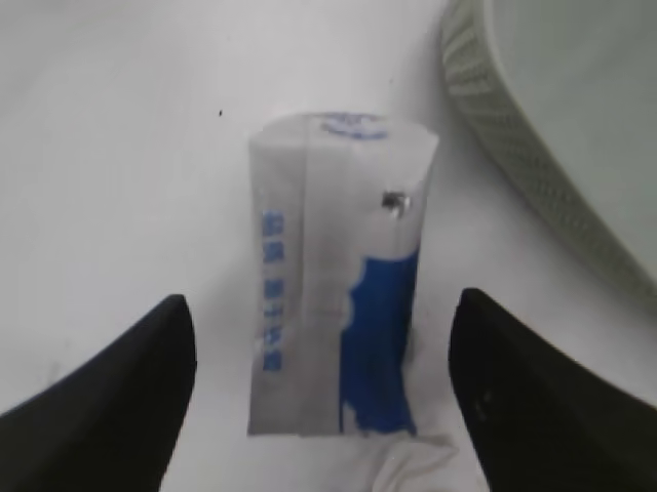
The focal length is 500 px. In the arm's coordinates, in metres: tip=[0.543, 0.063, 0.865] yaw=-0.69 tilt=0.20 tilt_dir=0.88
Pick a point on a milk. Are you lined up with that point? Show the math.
Milk: at (335, 276)
Going straight down, the gripper lands at: (325, 332)
Offset right in the image ≈ 0.001 m
Offset up in the image ≈ 0.018 m
Image right, in the arm's axes = (cos(yaw), sin(yaw)) = (cos(-0.69), sin(-0.69)) = (0.771, -0.637)
Image up, in the arm's axes = (-sin(yaw), cos(yaw)) = (0.637, 0.771)
Move = offset right · image right + offset up · image up = 0.001 · (0.771, -0.637) + 0.018 · (0.637, 0.771) = (0.012, 0.013) m
Target = tip + move = (0.543, 0.063) + (0.012, 0.013) = (0.555, 0.076) m
Length of the move = √(0.012² + 0.013²) = 0.018 m
Lined up (within 0.02 m)? 0.018 < 0.02, so yes
